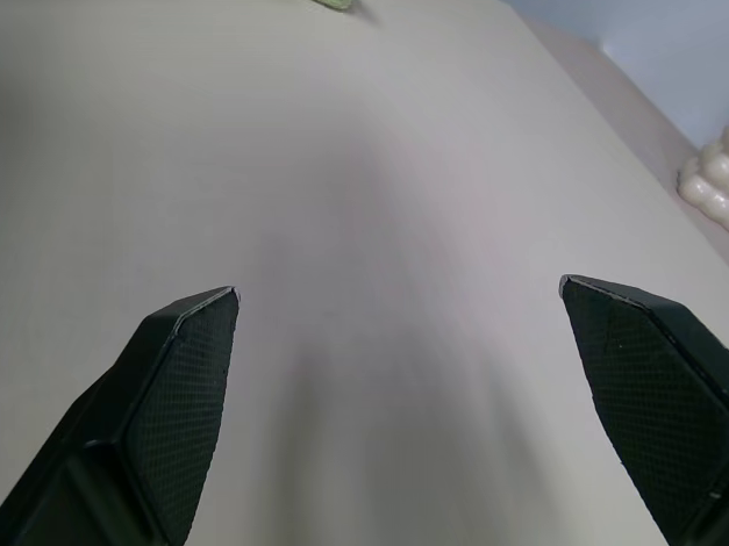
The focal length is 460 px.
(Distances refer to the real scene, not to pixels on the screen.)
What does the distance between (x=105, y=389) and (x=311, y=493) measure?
0.096m

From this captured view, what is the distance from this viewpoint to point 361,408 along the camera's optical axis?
166mm

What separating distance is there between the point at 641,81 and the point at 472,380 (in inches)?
26.30

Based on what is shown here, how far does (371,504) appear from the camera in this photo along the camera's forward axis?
144 mm

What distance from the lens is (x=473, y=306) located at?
0.727ft

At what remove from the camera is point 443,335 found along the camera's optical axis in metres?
0.204

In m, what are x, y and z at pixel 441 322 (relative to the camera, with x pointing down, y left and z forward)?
(0.022, -0.035, 0.208)

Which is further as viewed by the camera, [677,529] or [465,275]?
[465,275]

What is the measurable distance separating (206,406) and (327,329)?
10.2cm

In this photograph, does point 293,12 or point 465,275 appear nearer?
point 465,275

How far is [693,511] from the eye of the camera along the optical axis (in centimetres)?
6.3

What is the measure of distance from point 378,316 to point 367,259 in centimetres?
3.2

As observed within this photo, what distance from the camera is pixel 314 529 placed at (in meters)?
0.133

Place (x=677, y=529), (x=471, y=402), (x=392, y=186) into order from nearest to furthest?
(x=677, y=529)
(x=471, y=402)
(x=392, y=186)

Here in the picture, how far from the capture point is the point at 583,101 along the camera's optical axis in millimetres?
540

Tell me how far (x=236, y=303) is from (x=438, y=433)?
0.339 feet

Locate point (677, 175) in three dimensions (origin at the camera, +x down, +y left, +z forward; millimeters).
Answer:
(-106, -342, 504)

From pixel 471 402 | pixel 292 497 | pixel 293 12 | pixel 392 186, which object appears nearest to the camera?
pixel 292 497

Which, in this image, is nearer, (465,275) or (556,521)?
(556,521)

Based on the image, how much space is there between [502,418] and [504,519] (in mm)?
40

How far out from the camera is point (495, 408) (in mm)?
187

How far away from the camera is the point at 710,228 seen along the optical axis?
447mm

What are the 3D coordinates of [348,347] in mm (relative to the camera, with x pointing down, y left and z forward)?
(29, 6, 180)
